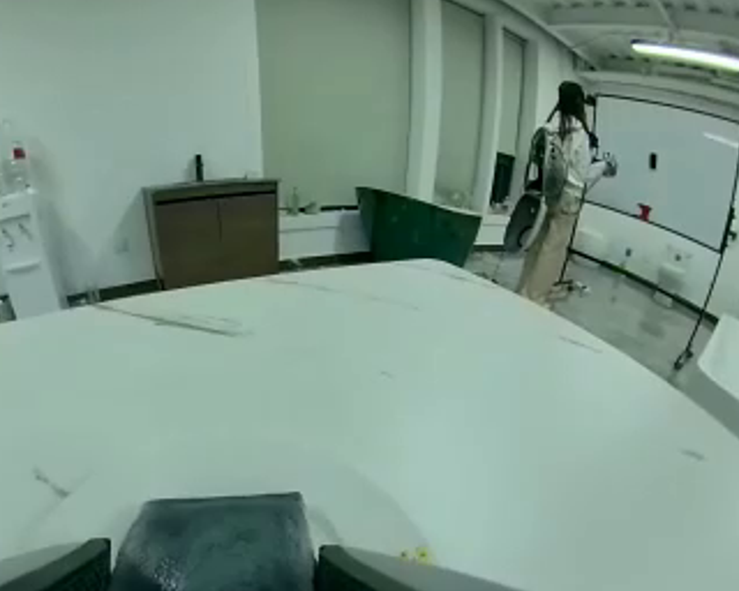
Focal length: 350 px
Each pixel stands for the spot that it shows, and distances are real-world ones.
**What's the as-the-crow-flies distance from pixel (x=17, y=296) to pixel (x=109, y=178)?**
roughly 3.3 feet

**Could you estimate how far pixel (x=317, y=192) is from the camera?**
roughly 10.0 feet

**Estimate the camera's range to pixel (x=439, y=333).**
roughly 1.1 feet

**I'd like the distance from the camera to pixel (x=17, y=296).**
roughly 4.7 feet

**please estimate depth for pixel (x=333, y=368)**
roughly 0.8 feet

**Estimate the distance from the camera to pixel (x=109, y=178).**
roughly 6.2 feet

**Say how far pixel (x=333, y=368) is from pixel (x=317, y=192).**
roughly 9.8 feet

